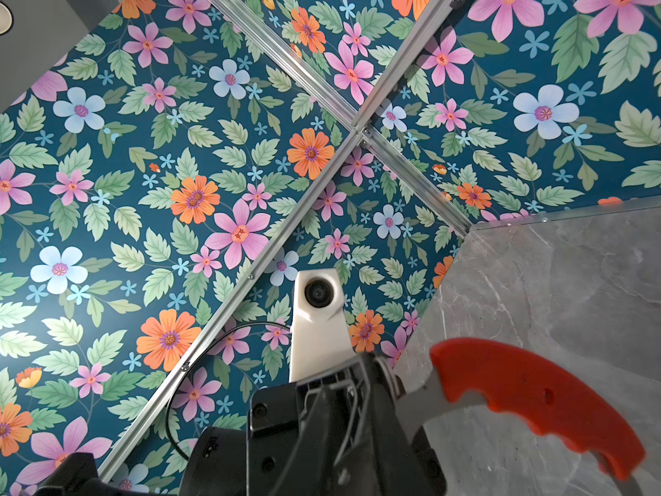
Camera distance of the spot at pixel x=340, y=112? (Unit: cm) approx. 69.4cm
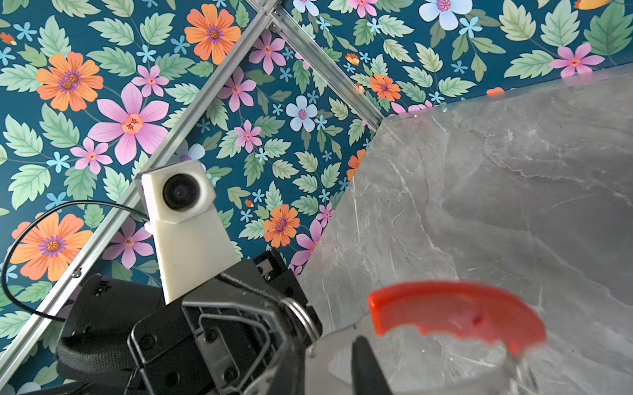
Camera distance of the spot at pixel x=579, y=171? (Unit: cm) approx. 35.1cm
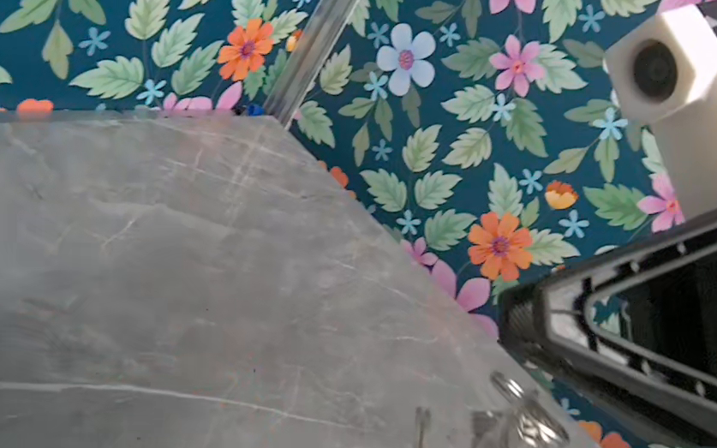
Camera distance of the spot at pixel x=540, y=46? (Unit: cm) approx. 67.4cm
